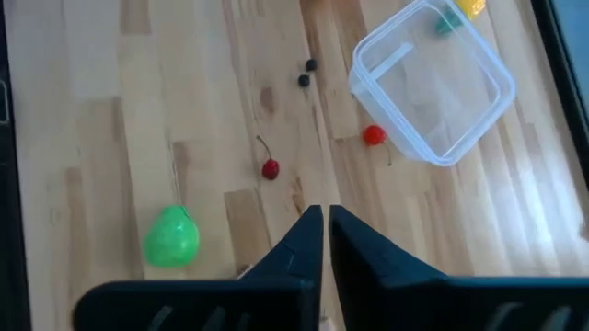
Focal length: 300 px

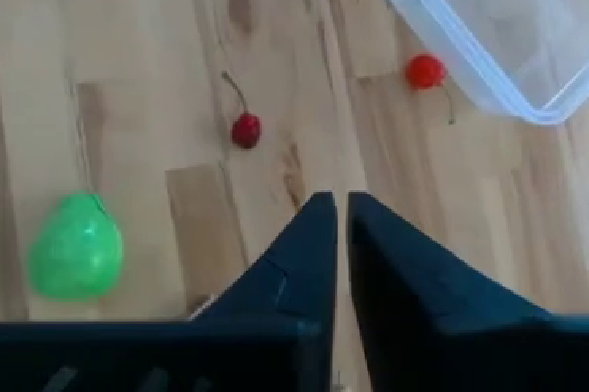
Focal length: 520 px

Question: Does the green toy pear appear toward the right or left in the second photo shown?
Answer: Left

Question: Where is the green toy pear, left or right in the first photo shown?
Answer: Left

